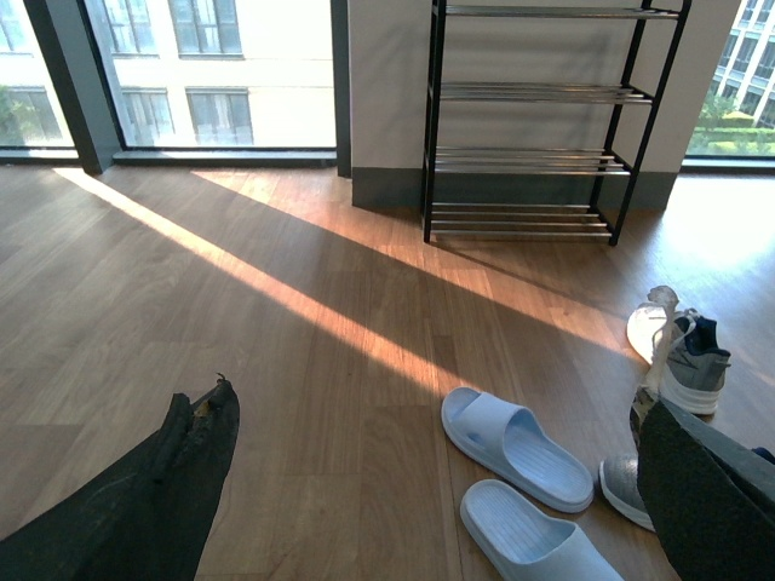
Query: the pale blue slide at <499, 432>, width
Result: The span of the pale blue slide at <499, 432> from edge to edge is 0.095 m.
Query: how big is the pale blue slide at <499, 432> lengthwise
Result: The overall length of the pale blue slide at <499, 432> works out to 0.234 m.
Query: The pale blue slide at <499, 432> is how far from the camera?
Result: Seen from the camera, the pale blue slide at <499, 432> lies at a depth of 0.666 m.
